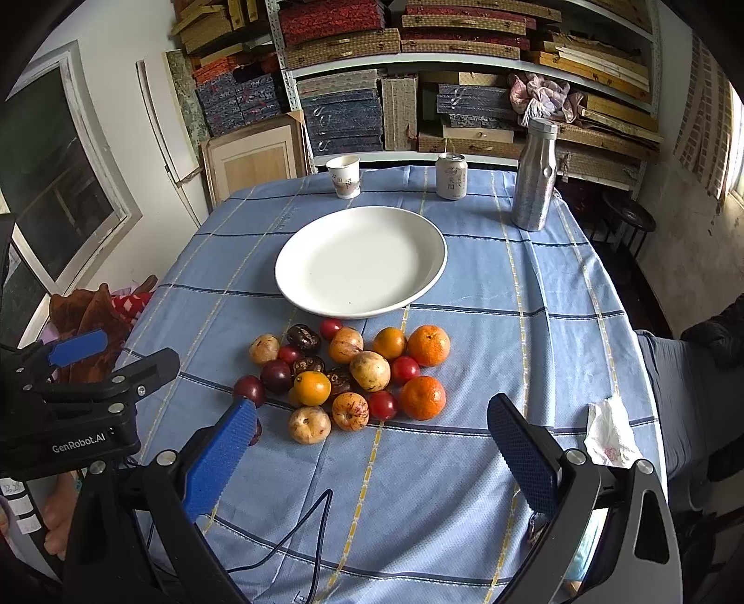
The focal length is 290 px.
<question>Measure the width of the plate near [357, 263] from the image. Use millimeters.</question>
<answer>254</answer>
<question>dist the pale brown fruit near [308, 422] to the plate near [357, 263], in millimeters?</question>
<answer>257</answer>
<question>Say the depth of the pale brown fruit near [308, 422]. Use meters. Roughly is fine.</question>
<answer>0.27</answer>
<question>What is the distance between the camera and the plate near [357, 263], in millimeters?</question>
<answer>440</answer>
